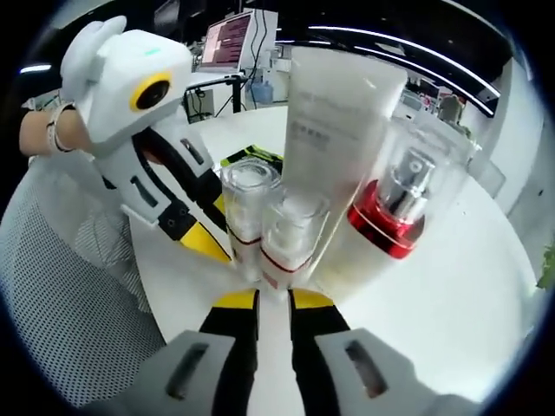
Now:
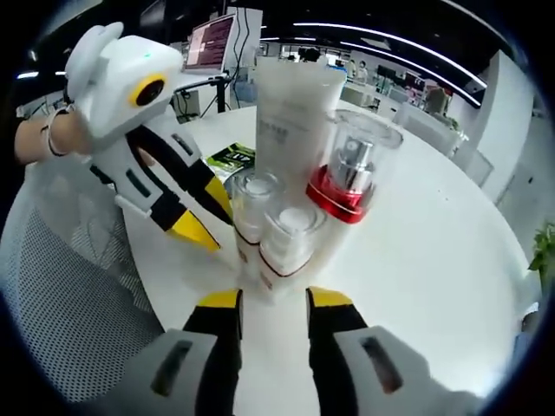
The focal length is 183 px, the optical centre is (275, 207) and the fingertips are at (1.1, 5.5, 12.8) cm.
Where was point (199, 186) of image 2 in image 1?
[208, 200]
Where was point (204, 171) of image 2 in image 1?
[213, 183]
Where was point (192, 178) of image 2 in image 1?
[201, 191]
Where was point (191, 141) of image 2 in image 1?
[201, 148]
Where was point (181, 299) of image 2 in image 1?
[185, 306]
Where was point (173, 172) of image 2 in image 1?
[182, 180]
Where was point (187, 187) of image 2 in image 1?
[196, 198]
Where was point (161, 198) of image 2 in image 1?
[169, 208]
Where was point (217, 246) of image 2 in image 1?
[228, 259]
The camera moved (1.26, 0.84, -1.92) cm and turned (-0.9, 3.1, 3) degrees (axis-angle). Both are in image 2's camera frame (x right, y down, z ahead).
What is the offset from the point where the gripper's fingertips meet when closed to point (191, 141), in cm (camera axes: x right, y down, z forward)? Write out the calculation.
In image 1: (201, 148)
Lens distortion: too large to triangulate
Depth ~ 14.4 cm
Right of the camera ~ -7.6 cm
Down from the camera ~ -5.9 cm
From the fingertips = (right, down, depth) - fingertips = (-7.6, -5.9, 14.4) - (1.1, 5.5, 12.8) = (-8.7, -11.4, 1.6) cm
Between the fingers? no
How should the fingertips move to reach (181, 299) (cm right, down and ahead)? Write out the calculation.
In image 1: (185, 306)
Lens distortion: too large to triangulate
Depth ~ 15.6 cm
Right of the camera ~ -9.9 cm
Down from the camera ~ 9.6 cm
From the fingertips = (right, down, depth) - fingertips = (-9.9, 9.6, 15.6) - (1.1, 5.5, 12.8) = (-11.0, 4.1, 2.8) cm
Between the fingers? no
